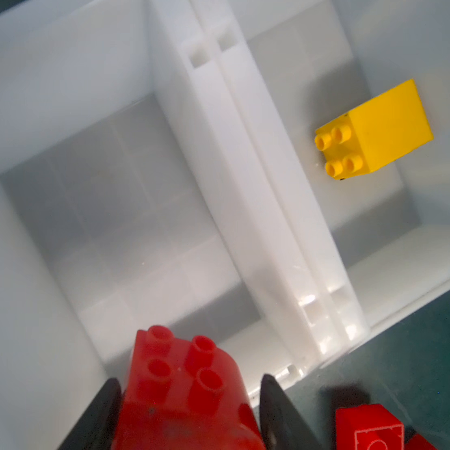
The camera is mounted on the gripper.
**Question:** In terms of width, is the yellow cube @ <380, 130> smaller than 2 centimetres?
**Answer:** no

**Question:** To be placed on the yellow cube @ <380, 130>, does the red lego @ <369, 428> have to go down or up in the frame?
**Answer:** up

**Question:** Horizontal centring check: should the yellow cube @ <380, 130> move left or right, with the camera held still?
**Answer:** left

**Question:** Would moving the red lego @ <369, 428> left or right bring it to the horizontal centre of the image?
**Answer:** left

